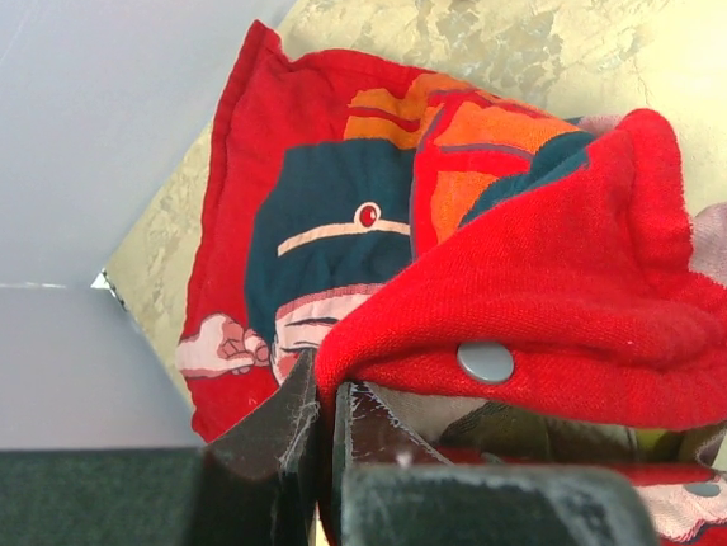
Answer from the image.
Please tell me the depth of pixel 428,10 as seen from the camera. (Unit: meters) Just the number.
0.534
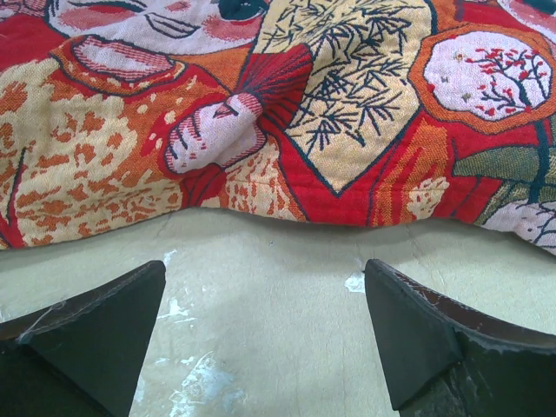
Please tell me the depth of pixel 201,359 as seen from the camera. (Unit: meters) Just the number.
0.208
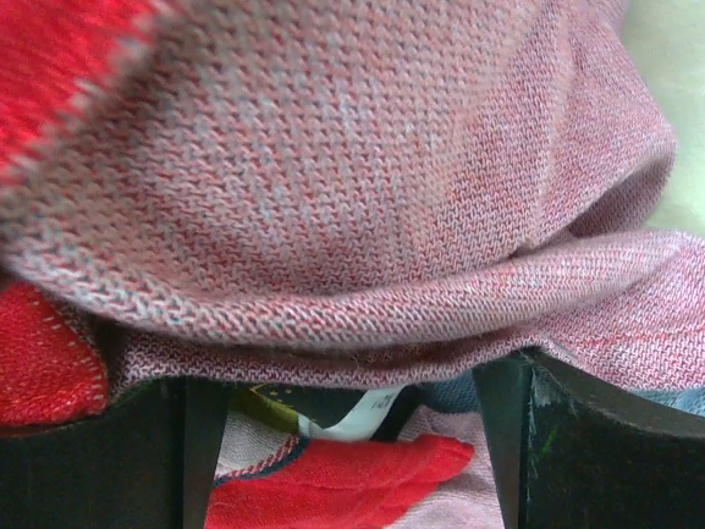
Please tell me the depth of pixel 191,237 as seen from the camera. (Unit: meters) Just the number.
0.083
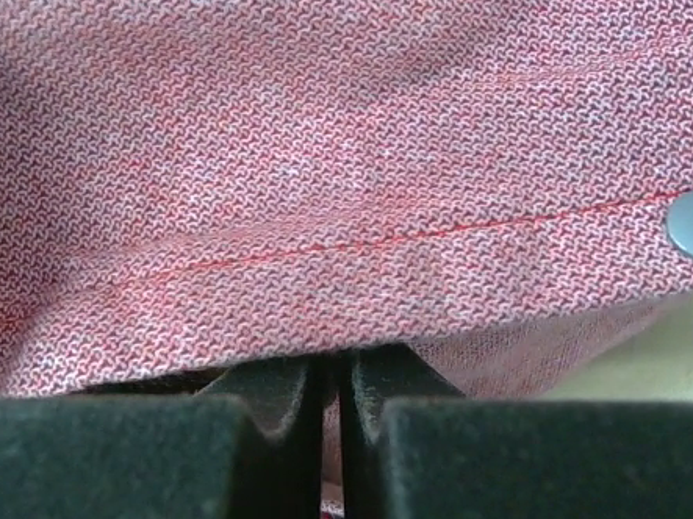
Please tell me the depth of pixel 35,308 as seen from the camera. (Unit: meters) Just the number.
0.105
